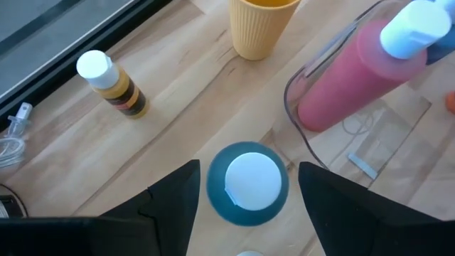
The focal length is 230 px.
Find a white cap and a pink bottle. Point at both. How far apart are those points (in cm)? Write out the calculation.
White cap: pixel (97, 68), depth ≈ 19.0 cm
Pink bottle: pixel (381, 59), depth ≈ 15.3 cm
Gap in the image plane ≈ 21.3 cm
Depth gap = 19.0 − 15.3 = 3.7 cm
Total distance = √(gap in the image plane² + depth gap²) = √(21.3² + 3.7²) = 21.6 cm
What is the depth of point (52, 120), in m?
0.279
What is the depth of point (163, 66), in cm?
30.2
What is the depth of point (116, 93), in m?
0.220
